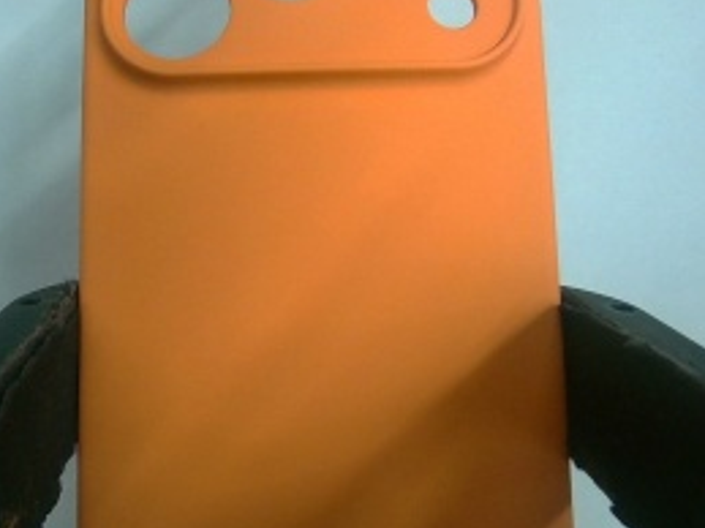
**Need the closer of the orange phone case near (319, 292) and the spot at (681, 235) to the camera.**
orange phone case near (319, 292)

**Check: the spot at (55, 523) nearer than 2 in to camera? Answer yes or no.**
no

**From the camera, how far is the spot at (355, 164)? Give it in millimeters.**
86

